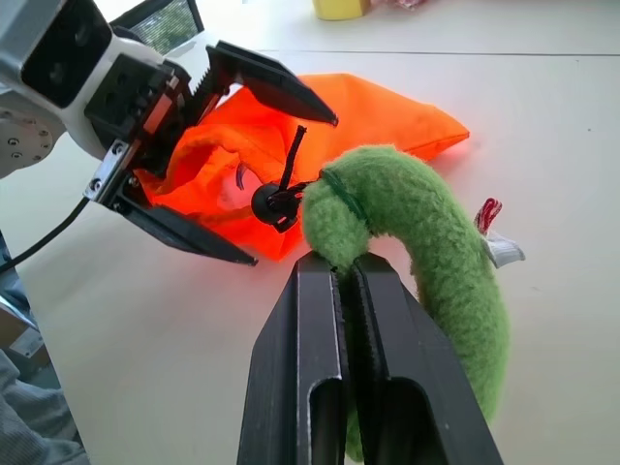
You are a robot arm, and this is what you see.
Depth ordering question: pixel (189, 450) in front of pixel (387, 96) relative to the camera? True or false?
True
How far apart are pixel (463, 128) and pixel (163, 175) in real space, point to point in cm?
17.8 centimetres
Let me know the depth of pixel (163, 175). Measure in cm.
19.2 centimetres
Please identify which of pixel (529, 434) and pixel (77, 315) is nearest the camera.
Pixel (529, 434)
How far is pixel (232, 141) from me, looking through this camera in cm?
16.8 centimetres
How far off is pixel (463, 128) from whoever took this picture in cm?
23.6 centimetres
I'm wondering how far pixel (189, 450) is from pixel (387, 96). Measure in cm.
22.2 centimetres
